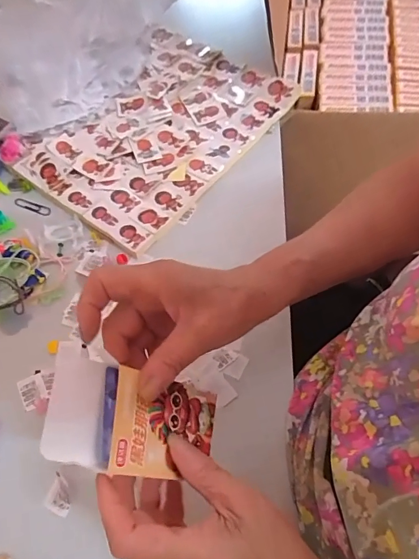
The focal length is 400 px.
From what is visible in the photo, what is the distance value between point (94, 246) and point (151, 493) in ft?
0.885

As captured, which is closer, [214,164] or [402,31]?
[214,164]

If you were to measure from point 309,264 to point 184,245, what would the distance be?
180 millimetres

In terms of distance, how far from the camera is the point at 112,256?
41.7 centimetres

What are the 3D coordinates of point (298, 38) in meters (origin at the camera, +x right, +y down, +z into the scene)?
(0.125, -0.341, 0.662)

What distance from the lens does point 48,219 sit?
449 millimetres

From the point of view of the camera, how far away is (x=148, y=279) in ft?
0.820

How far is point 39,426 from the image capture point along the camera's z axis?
1.063ft

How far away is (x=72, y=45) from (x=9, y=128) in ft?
0.456

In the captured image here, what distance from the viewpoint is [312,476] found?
0.895 feet

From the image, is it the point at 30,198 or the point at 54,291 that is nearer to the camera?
the point at 54,291

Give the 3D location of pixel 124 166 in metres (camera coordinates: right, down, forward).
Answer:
(-0.100, -0.125, 0.479)

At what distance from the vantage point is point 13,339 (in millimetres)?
374

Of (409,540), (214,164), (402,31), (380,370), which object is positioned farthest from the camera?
(402,31)

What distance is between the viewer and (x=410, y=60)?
0.616m

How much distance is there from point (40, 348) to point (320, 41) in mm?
582

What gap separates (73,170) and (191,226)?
0.152 m

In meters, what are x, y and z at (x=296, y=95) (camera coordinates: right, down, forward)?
(0.102, -0.215, 0.537)

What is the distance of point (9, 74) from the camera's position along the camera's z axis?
487 mm

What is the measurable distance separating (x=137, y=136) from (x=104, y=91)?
0.090m

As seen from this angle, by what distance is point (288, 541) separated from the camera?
0.213 meters

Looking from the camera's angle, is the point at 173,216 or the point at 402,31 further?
the point at 402,31

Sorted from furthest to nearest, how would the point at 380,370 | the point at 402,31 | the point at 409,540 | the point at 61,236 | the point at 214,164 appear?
the point at 402,31 > the point at 214,164 > the point at 61,236 > the point at 380,370 > the point at 409,540
